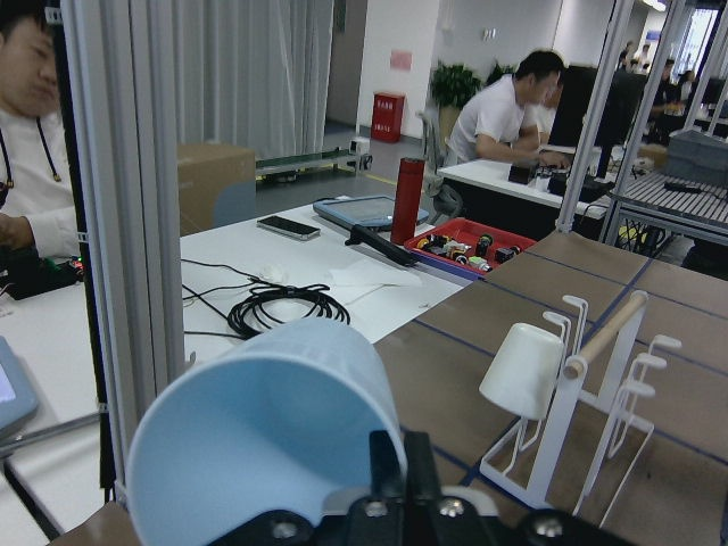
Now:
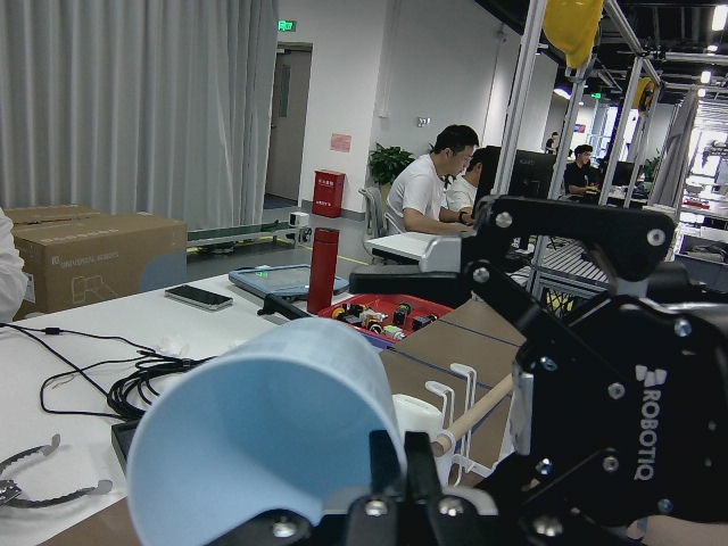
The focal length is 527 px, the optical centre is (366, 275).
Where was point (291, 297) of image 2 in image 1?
[375, 228]
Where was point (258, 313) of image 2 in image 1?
[346, 243]
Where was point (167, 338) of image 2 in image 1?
[269, 266]
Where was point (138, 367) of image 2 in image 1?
[251, 293]
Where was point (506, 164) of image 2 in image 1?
[601, 91]
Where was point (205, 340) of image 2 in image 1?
[302, 269]
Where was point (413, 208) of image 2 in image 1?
[487, 135]
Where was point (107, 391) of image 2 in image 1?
[226, 315]
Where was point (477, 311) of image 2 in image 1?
[561, 242]
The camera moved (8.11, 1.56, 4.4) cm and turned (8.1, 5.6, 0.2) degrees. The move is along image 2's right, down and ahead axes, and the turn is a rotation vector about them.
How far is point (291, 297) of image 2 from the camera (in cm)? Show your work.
Same point in image 1: (375, 228)
Lens distortion: small
With the camera's turn undone = (375, 228) rotated by (-8.1, -5.6, -0.2) degrees = (323, 303)
Shift in x = 323 - 291 = 32 px
Pixels from centre = 323 - 366 = -43 px
Depth = (focal length * move right - pixels from centre * move ahead) / shift = (527 * 8.11 - (-43) * 4.4) / 32 = (4273.97 - (-189.2)) / 32 = 4463.17 / 32 = 139.5 cm
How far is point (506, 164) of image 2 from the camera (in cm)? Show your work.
Same point in image 1: (601, 91)
Lens distortion: small
With the camera's turn undone = (601, 91) rotated by (-8.1, -5.6, -0.2) degrees = (534, 176)
Shift in x = 534 - 506 = 28 px
Pixels from centre = 534 - 366 = 168 px
Depth = (focal length * move right - pixels from centre * move ahead) / shift = (527 * 8.11 - 168 * 4.4) / 28 = (4273.97 - 739.2) / 28 = 3534.77 / 28 = 126.2 cm
